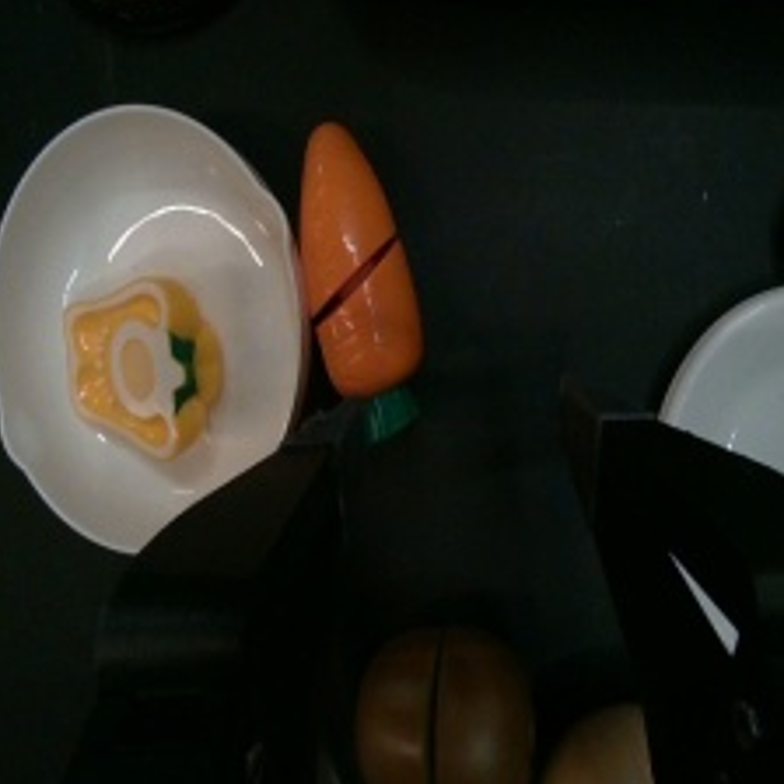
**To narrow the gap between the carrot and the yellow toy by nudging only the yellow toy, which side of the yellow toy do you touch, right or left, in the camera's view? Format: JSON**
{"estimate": "left"}

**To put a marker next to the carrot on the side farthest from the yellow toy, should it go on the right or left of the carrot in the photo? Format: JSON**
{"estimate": "right"}

